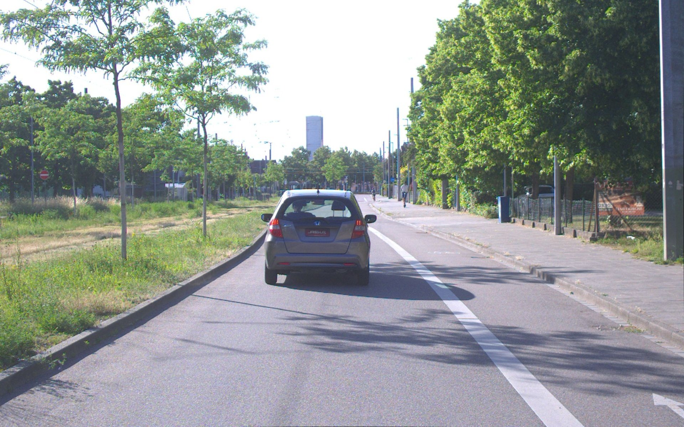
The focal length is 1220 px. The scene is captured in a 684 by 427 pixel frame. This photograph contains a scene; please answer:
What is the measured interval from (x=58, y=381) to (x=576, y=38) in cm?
2134

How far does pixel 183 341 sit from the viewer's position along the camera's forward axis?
40.6ft

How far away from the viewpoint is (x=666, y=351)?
40.6 feet

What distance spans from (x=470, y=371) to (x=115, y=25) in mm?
10166

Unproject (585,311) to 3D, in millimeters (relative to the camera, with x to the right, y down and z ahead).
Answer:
(3252, 1350, 16166)

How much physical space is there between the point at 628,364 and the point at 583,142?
1912cm

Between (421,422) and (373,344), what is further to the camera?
(373,344)

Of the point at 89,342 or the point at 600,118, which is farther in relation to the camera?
the point at 600,118

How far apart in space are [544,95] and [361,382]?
21714 millimetres

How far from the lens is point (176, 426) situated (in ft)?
26.5

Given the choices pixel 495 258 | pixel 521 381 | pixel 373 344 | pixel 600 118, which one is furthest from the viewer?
pixel 600 118

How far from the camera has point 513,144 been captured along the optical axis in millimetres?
36194

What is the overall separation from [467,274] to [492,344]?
32.4 ft

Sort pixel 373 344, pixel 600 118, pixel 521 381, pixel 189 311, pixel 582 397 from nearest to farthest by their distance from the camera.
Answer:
1. pixel 582 397
2. pixel 521 381
3. pixel 373 344
4. pixel 189 311
5. pixel 600 118

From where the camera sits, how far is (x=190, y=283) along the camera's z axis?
1833 cm

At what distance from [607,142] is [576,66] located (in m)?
2.21

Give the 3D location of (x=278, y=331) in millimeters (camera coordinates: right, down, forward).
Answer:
(-672, 1336, 13437)

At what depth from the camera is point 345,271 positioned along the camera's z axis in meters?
18.3

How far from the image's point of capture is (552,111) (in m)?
30.6

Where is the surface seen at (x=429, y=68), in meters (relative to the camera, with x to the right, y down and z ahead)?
(5.28, -8.29, 72.14)

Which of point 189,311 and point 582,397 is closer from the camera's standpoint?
point 582,397

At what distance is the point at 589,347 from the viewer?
1268 centimetres

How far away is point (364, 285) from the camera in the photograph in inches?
761
